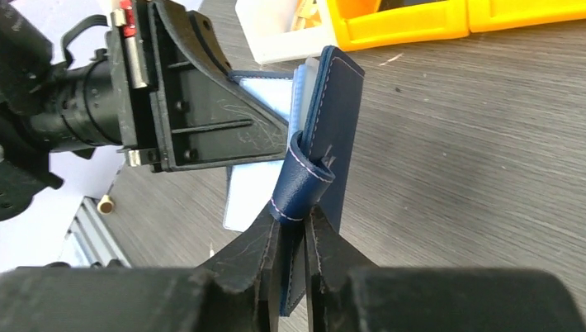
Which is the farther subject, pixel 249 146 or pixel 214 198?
pixel 214 198

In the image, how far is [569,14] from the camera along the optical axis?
0.229 m

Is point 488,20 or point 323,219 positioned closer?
point 323,219

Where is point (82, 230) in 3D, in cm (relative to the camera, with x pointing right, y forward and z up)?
(-38.5, 65.4, -11.9)

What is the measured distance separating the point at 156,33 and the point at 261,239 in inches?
6.13

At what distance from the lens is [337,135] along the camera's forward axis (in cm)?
13.5

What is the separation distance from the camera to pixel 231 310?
0.045m

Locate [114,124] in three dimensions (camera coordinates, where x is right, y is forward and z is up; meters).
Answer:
(-0.112, 0.225, 0.026)

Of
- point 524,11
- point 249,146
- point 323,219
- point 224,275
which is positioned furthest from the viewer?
point 524,11

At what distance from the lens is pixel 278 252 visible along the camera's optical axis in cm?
10.5

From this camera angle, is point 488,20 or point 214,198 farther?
point 214,198

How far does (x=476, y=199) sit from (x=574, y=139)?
0.238 feet

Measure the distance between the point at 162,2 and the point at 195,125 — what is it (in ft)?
0.230

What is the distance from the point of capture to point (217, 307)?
1.67 inches

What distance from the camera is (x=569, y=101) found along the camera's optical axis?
0.240 m

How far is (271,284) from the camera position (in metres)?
0.090

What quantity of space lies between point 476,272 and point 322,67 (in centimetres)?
10.1

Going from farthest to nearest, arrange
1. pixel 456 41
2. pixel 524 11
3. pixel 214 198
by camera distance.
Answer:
pixel 214 198, pixel 456 41, pixel 524 11

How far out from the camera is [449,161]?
28.0cm

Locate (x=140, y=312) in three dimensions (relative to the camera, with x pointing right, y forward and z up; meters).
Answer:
(-0.014, 0.032, -0.013)

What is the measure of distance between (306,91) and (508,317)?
0.368ft

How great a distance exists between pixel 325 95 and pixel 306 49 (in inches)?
10.57

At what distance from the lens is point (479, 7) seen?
25.5cm
